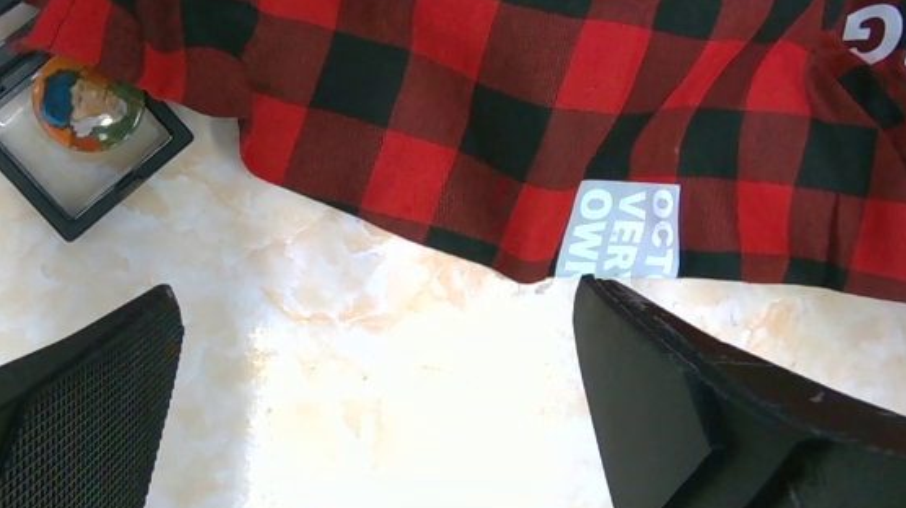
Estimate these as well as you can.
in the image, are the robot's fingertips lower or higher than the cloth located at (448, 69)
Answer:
Lower.
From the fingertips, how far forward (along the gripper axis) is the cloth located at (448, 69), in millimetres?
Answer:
168 millimetres.
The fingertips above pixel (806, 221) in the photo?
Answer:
No.
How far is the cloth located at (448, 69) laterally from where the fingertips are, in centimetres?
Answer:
Right: 2.7 centimetres.
